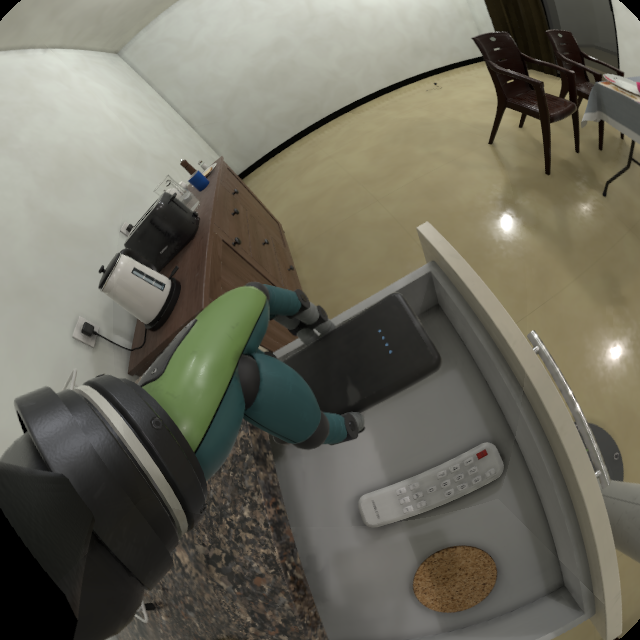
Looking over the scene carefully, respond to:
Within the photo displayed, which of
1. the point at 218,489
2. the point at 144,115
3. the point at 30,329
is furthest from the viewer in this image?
the point at 144,115

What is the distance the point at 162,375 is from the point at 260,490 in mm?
178

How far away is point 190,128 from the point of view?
242.1cm

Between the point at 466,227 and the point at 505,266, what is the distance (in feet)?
1.084

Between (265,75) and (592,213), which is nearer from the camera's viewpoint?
(592,213)

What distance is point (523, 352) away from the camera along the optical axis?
0.172m

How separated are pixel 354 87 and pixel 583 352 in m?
3.817

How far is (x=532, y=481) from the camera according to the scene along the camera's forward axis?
7.28 inches

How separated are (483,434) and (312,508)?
240 millimetres

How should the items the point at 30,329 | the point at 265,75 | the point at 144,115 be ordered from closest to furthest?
the point at 30,329
the point at 144,115
the point at 265,75

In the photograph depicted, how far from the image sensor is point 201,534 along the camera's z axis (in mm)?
197

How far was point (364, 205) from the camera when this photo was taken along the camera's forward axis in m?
1.707

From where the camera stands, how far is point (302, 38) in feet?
6.206

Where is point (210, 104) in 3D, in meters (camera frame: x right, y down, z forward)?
(-1.367, -2.691, 2.321)

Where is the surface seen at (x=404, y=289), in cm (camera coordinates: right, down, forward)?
(10.0, -3.6, 29.9)

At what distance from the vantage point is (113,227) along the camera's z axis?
2.874ft

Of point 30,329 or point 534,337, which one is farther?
point 30,329

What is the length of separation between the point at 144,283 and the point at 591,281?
1746 mm

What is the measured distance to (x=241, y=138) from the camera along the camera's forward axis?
2.822 m

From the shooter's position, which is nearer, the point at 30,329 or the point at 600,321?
the point at 30,329

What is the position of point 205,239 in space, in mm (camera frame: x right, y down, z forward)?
(-375, -263, 782)

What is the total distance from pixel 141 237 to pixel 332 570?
104.2 centimetres

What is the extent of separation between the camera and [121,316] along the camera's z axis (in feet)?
2.527
